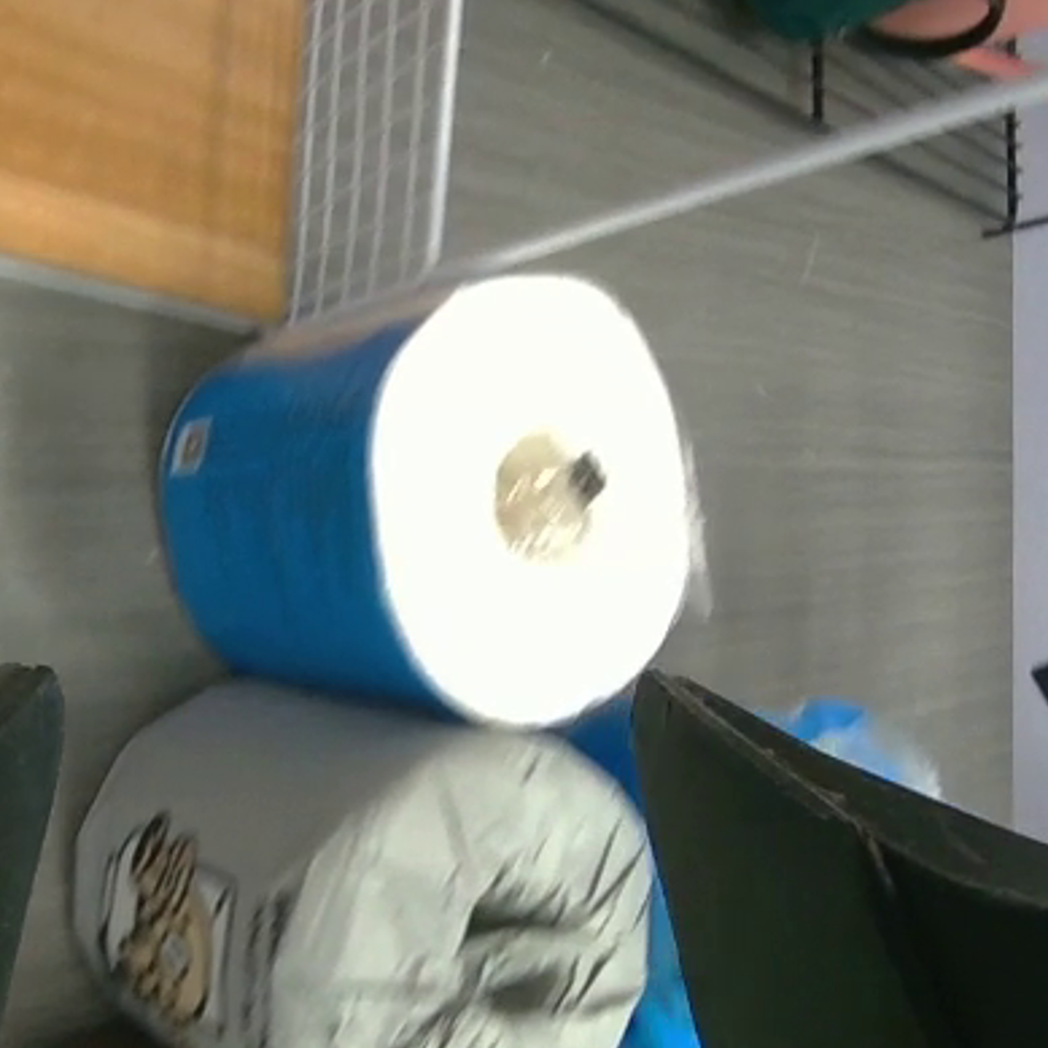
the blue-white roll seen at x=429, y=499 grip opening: 9 centimetres
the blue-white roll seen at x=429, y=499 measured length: 14 centimetres
